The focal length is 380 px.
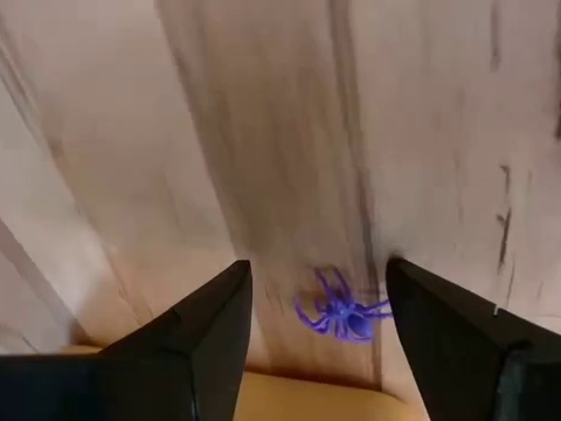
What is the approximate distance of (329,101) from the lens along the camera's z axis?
0.082 m

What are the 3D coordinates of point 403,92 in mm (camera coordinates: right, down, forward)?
(25, -24, 77)

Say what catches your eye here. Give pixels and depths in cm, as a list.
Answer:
- tiny purple spider trinket [341, 315]: 12.1 cm

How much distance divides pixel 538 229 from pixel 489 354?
43 mm

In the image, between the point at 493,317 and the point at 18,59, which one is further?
the point at 18,59

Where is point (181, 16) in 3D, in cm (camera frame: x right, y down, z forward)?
(-2.0, -4.0, 7.9)

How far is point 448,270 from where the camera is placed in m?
0.102

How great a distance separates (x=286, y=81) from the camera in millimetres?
81

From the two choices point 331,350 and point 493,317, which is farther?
point 331,350

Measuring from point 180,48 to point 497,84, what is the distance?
6.6cm

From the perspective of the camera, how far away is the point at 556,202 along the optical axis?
3.26 inches

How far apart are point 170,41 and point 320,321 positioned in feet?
0.306

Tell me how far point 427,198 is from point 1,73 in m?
0.112

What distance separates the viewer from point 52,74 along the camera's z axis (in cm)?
9.5

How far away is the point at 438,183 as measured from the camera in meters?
0.087

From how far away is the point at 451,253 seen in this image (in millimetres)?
98

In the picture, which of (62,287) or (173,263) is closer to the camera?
(173,263)

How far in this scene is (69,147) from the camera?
0.353 feet
